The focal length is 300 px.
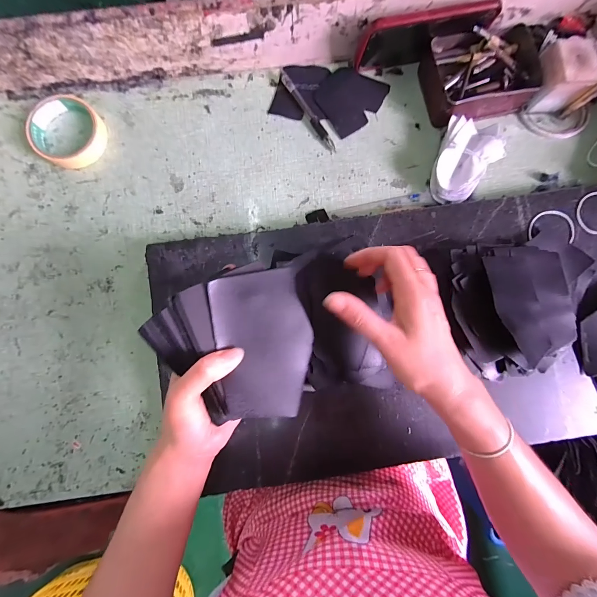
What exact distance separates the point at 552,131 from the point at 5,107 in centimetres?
74.8

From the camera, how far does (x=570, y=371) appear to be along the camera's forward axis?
0.360 meters

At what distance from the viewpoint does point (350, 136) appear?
1.334 feet

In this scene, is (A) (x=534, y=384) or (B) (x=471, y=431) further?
(A) (x=534, y=384)

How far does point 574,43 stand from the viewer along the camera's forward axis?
361 millimetres

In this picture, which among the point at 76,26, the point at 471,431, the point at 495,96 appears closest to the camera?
the point at 471,431

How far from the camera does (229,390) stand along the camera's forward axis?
224 millimetres

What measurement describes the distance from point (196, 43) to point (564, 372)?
60.1 centimetres

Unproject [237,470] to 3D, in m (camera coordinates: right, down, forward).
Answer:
(-0.069, 0.195, 0.340)

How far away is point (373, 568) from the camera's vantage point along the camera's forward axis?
210 mm

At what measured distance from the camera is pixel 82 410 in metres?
0.366

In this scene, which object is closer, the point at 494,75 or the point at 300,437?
the point at 300,437

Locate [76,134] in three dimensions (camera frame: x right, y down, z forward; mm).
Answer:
(-297, -220, 401)

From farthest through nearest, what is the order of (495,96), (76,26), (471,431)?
(495,96)
(76,26)
(471,431)

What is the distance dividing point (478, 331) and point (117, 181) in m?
0.473

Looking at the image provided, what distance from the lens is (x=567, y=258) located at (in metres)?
0.355

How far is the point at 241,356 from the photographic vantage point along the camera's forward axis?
229 millimetres

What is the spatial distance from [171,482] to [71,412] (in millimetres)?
217

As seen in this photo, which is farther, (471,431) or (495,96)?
(495,96)

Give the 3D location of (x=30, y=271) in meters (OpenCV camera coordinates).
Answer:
(-0.343, -0.035, 0.383)

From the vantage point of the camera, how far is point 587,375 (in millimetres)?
357

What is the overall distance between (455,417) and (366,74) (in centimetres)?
44.8

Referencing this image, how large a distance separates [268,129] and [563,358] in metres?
0.472
